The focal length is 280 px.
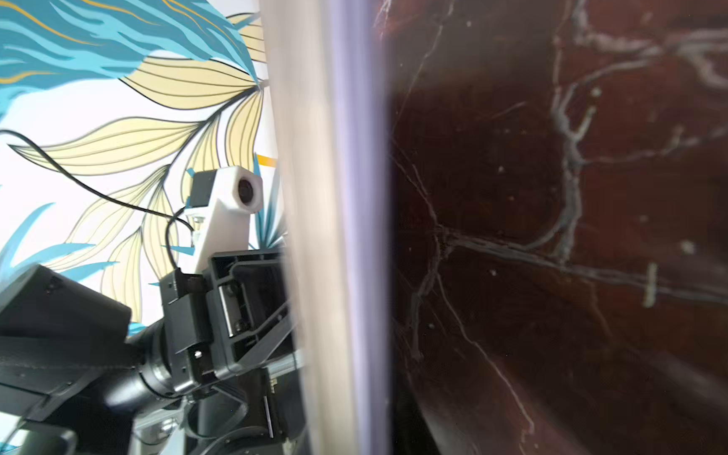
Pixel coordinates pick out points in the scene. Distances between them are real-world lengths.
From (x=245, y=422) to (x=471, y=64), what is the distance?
32.2cm

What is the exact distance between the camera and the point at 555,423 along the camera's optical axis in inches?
3.46

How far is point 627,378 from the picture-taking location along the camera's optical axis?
68 millimetres

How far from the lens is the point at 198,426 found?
0.900ft

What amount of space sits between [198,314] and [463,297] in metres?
0.15

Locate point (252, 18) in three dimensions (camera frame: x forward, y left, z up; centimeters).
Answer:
(43.3, 17.3, 30.4)

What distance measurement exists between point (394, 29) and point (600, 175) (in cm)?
10.0

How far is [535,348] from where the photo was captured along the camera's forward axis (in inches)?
3.52

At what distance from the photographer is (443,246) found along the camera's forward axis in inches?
4.75

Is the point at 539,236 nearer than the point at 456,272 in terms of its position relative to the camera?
Yes

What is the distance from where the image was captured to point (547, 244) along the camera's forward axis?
0.261 ft

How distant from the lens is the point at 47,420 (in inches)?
6.91

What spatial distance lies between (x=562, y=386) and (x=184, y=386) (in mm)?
193

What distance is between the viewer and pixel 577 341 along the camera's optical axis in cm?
7.7

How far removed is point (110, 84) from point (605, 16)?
0.55 metres

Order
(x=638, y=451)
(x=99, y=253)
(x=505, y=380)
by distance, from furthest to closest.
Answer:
1. (x=99, y=253)
2. (x=505, y=380)
3. (x=638, y=451)

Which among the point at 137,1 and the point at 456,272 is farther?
the point at 137,1

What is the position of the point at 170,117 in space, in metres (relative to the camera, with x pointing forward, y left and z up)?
(0.433, 0.300, 0.159)

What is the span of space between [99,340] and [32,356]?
0.03 m

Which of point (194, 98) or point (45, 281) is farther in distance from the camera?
point (194, 98)

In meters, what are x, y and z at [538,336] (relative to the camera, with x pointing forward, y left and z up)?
(0.088, -0.054, -0.031)

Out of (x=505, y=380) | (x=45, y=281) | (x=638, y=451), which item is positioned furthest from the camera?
(x=45, y=281)

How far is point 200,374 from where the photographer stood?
164 millimetres
